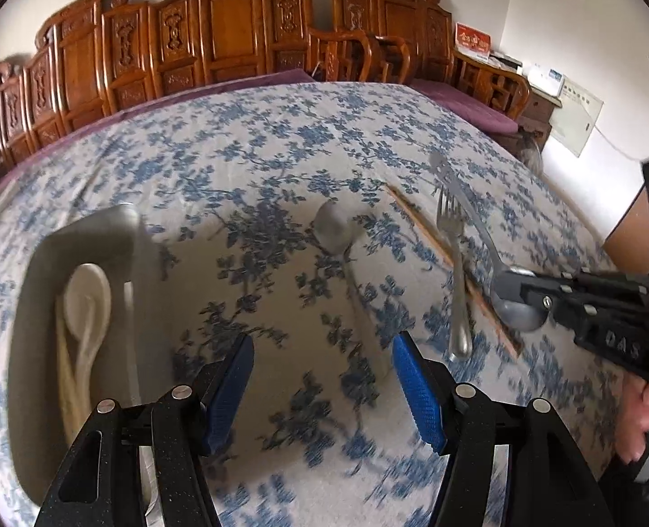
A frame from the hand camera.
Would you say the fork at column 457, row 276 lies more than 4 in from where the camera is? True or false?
true

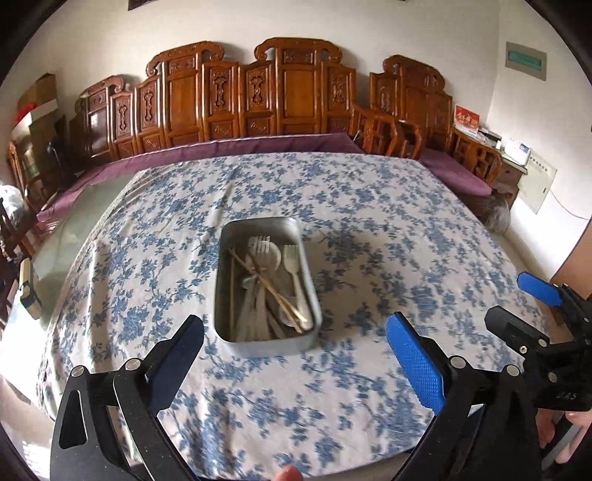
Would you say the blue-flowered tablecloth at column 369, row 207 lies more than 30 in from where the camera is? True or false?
false

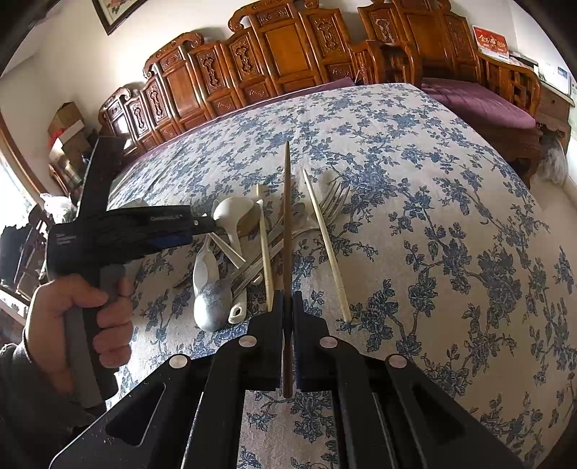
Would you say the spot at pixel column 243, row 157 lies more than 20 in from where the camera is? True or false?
false

